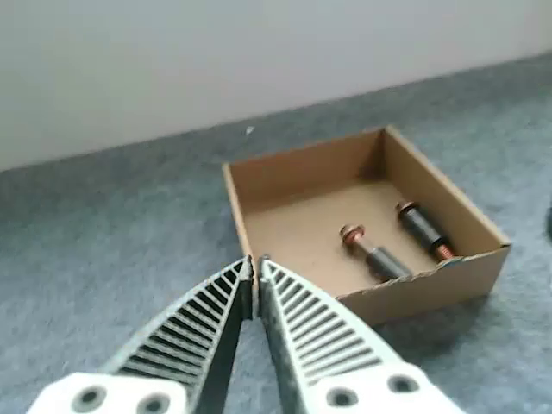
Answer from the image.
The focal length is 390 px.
The depth of the spot at (78, 265) is 0.338 m.
The camera's distance to the spot at (483, 320) comes out to 0.245 m.
The distance between the lens and the spot at (404, 269) is 0.263 m.
